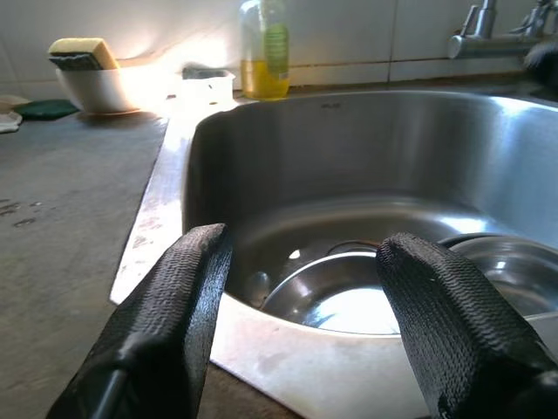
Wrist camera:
Of the two, the spot at (400,249) and the spot at (514,115), which one is farther back?
spot at (514,115)
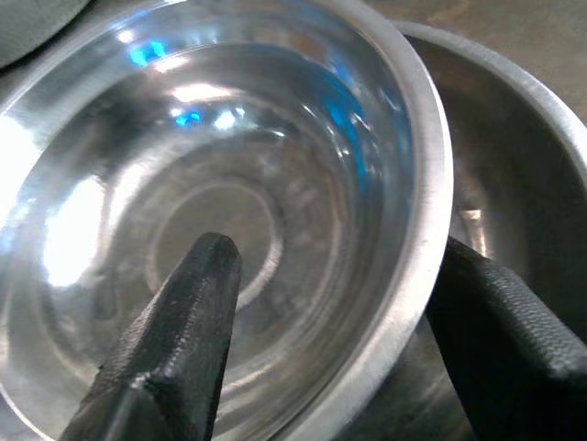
Of the two, the spot at (257,332) and the spot at (405,408), which one is farther back?
spot at (257,332)
